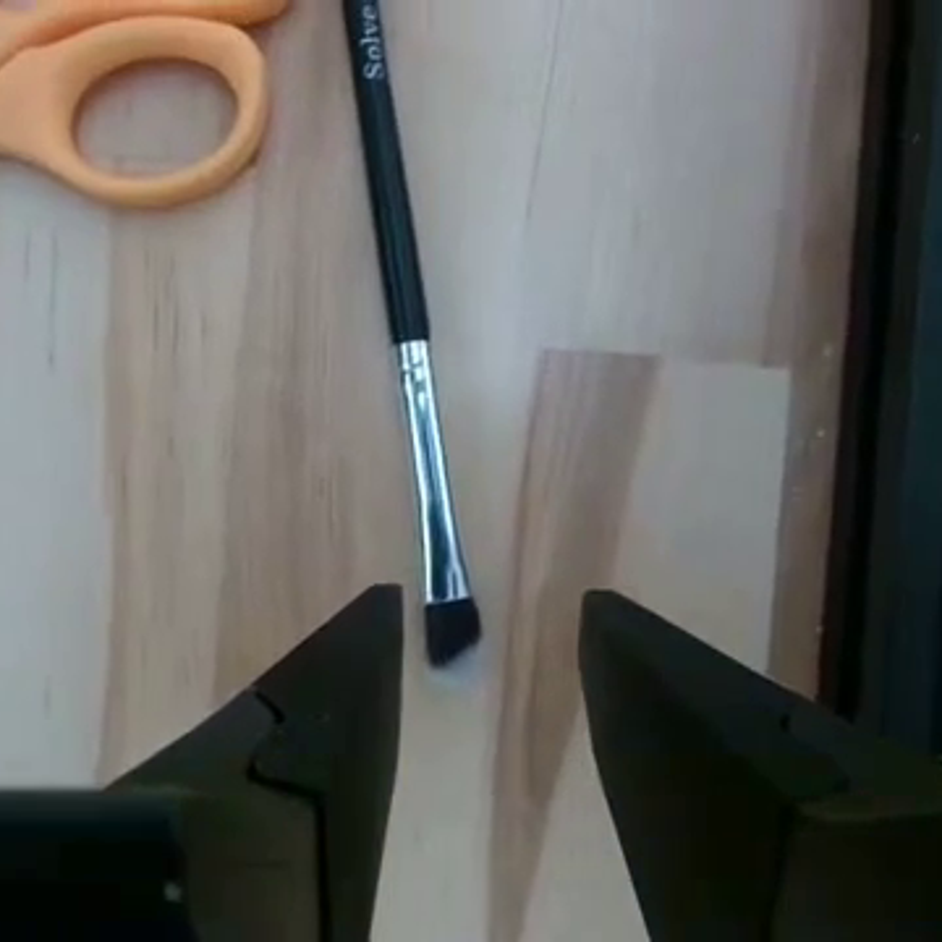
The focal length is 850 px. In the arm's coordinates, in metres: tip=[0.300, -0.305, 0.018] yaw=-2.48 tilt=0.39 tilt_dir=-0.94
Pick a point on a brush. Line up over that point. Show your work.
Brush: at (451, 605)
Going straight down, the gripper lands at: (480, 599)
Gap right in the image ≈ -0.004 m
Gap up in the image ≈ -0.001 m
Image right, in the arm's axes = (cos(yaw), sin(yaw)) = (cos(-2.48), sin(-2.48)) = (-0.789, -0.614)
Image up, in the arm's axes = (-sin(yaw), cos(yaw)) = (0.614, -0.789)
Move = gap right × image right + gap up × image up = -0.004 × (-0.789, -0.614) + (-0.001) × (0.614, -0.789) = (0.003, 0.003) m
New position = tip + move = (0.300, -0.305) + (0.003, 0.003) = (0.303, -0.302) m
Length of the move = √(0.003² + 0.003²) = 0.004 m
Lined up before the move (within 0.02 m)? 0.004 < 0.02, so yes
